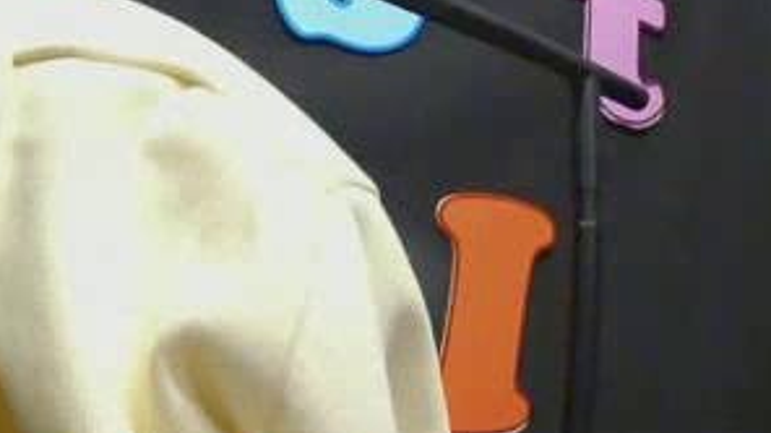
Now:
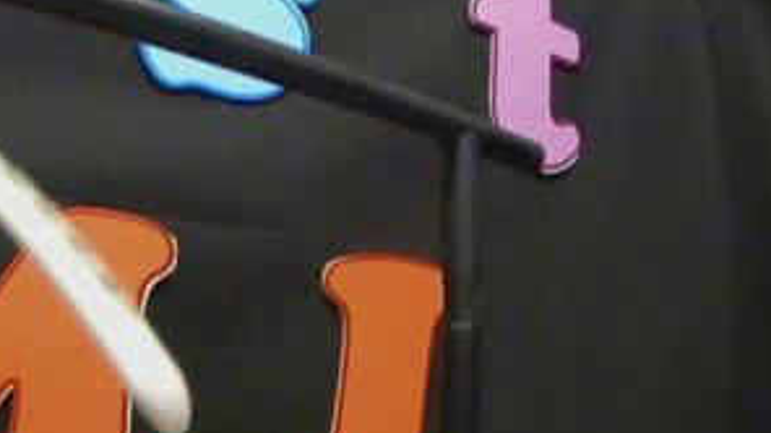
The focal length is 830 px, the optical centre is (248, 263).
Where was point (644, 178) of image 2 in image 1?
[722, 139]
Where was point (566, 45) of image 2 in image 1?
[653, 13]
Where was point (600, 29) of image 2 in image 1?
[683, 0]
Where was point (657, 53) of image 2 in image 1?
[735, 24]
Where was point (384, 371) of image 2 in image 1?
[487, 300]
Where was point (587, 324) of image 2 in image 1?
[668, 269]
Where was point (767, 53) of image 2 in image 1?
out of view
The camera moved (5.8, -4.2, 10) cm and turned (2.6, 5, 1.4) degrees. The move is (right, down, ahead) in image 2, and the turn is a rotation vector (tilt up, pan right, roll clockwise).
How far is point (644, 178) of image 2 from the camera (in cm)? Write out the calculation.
Match in image 1: (722, 139)
Lens distortion: too large to triangulate
Depth ≈ 108.1 cm
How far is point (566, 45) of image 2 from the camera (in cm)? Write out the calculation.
Match in image 1: (653, 13)
Lens distortion: too large to triangulate
Depth ≈ 107.0 cm
